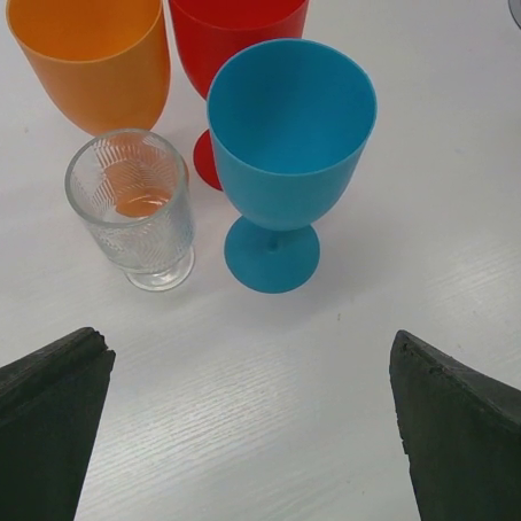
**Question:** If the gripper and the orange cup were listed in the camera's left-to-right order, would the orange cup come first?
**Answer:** yes

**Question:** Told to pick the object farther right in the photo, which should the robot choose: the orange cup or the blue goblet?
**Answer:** the blue goblet

